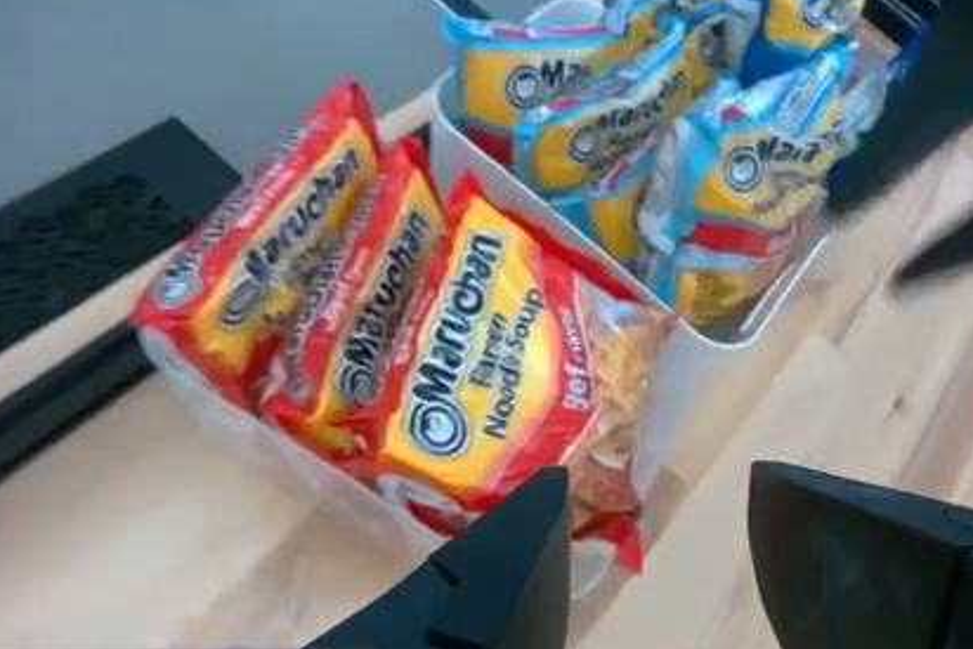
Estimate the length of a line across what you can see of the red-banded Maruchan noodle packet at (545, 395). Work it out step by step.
Actual span: about 9.8 cm
Opposite edges: (400, 330), (637, 437)
Span in the image = sqrt((637 - 400)^2 + (437 - 330)^2) = 260 px
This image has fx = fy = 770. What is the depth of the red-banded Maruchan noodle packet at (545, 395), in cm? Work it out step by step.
Distance = focal length * actual span / span in the image = 770 * 9.8 / 260 = 29.0 cm
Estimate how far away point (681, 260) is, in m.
0.357
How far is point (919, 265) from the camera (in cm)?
20.2
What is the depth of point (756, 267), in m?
0.379
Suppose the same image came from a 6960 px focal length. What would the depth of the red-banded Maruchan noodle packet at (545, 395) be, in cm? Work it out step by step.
Distance = focal length * actual span / span in the image = 6960 * 9.8 / 260 = 262.3 cm
